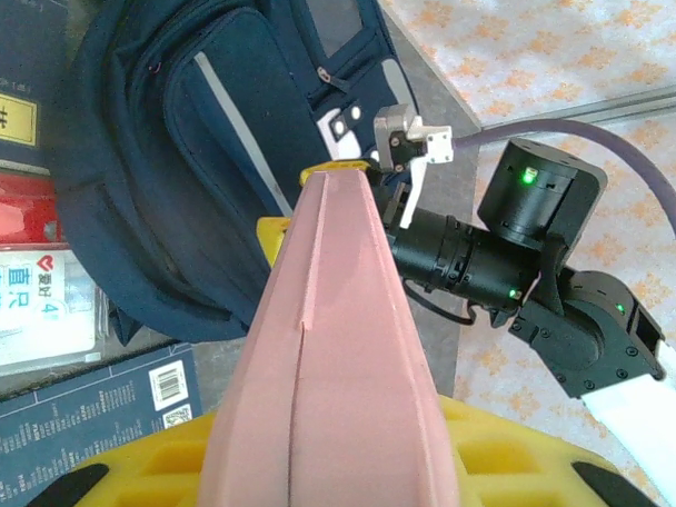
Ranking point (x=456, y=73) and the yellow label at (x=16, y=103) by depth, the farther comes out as point (x=456, y=73).
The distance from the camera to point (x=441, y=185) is 77 centimeters.
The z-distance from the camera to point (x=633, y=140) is 79 centimeters.
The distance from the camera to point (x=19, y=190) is 28 centimeters.
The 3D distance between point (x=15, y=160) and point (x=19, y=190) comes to 2 centimeters.
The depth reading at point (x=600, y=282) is 31 centimeters.
